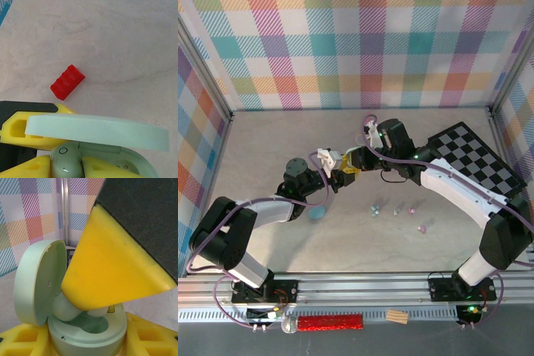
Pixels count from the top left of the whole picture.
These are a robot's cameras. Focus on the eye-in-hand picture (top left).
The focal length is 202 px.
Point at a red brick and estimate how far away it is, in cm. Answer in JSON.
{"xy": [67, 81], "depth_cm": 37.4}
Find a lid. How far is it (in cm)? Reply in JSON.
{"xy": [97, 132], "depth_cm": 6.7}
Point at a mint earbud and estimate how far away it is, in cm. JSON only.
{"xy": [66, 165], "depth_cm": 8.3}
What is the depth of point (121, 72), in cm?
34.1
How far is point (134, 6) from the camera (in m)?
0.366
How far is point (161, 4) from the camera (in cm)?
33.6
